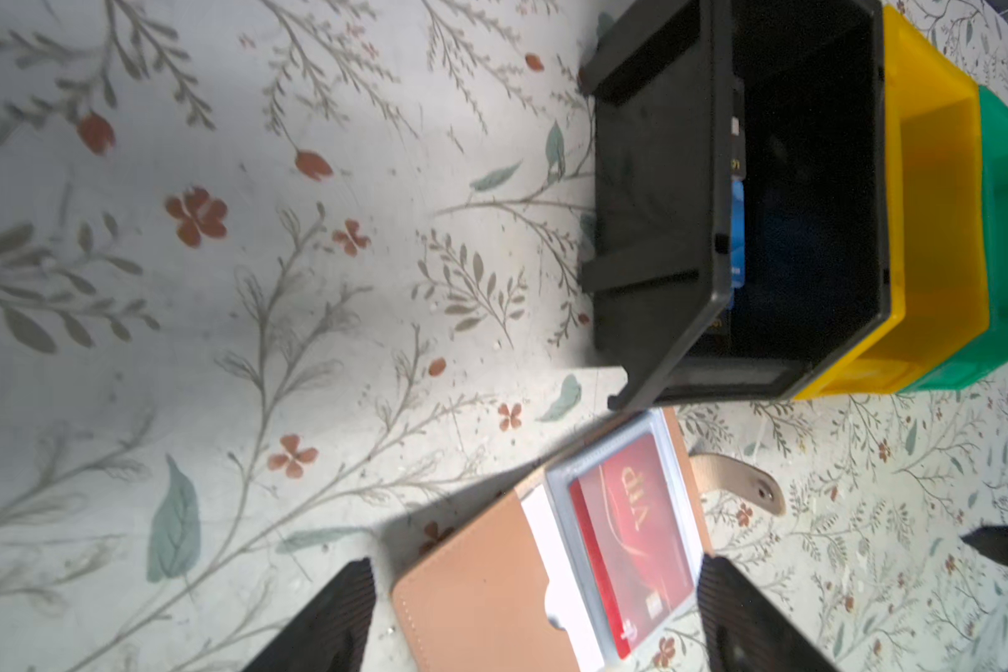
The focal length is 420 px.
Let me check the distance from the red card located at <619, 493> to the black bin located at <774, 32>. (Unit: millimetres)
221 millimetres.
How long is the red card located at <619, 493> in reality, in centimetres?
8.4 centimetres.
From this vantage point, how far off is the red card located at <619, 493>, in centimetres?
19.8 centimetres.
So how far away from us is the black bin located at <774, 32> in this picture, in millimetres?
204 millimetres.
